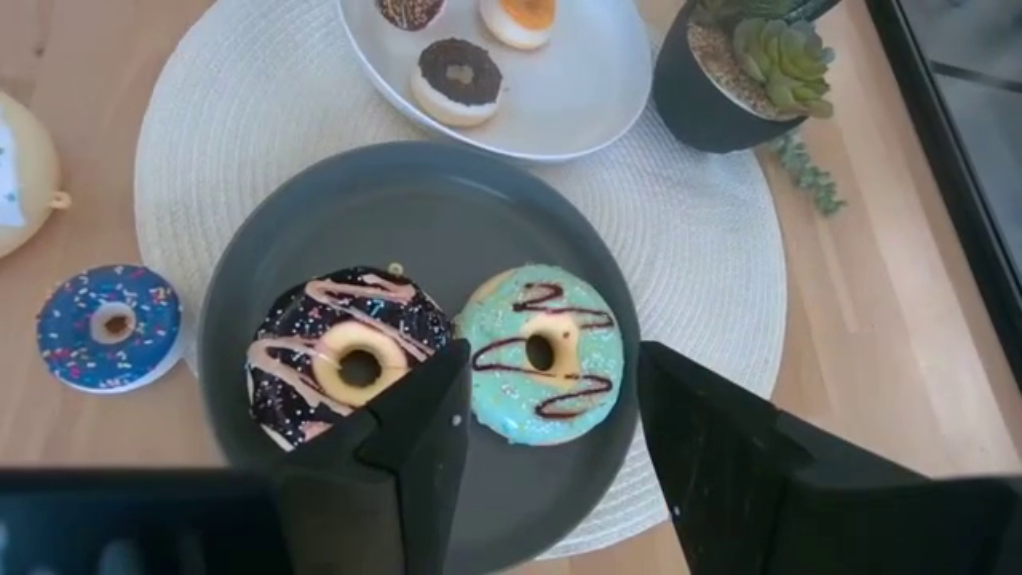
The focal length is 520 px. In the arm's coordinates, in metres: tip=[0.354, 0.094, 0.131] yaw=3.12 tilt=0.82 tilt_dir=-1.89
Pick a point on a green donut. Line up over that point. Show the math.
Green donut: pixel (543, 355)
Where the gripper would land: (439, 447)
Offset right in the image ≈ 0.045 m
Offset up in the image ≈ 0.041 m
Image right, in the arm's axes = (cos(yaw), sin(yaw)) = (cos(3.12), sin(3.12)) = (-1.000, 0.022)
Image up, in the arm's axes = (-sin(yaw), cos(yaw)) = (-0.022, -1.000)
Move = offset right × image right + offset up × image up = 0.045 × (-1.000, 0.022) + 0.041 × (-0.022, -1.000) = (-0.046, -0.040) m
New position = tip + move = (0.354, 0.094) + (-0.046, -0.040) = (0.308, 0.054) m
Distance to move = √((-0.046)² + (-0.040)²) = 0.061 m
Lined up before the move (within 0.02 m)? 0.061 ≥ 0.02, so no
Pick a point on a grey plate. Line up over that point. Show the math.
Grey plate: pixel (320, 224)
Where the gripper would land: (439, 447)
Offset right in the image ≈ -0.063 m
Offset up in the image ≈ 0.096 m
Image right, in the arm's axes = (cos(yaw), sin(yaw)) = (cos(3.12), sin(3.12)) = (-1.000, 0.022)
Image up, in the arm's axes = (-sin(yaw), cos(yaw)) = (-0.022, -1.000)
Move = offset right × image right + offset up × image up = -0.063 × (-1.000, 0.022) + 0.096 × (-0.022, -1.000) = (0.061, -0.097) m
New position = tip + move = (0.354, 0.094) + (0.061, -0.097) = (0.415, -0.003) m
Distance to move = √(0.061² + (-0.097)²) = 0.115 m
Lined up before the move (within 0.02 m)? 0.115 ≥ 0.02, so no
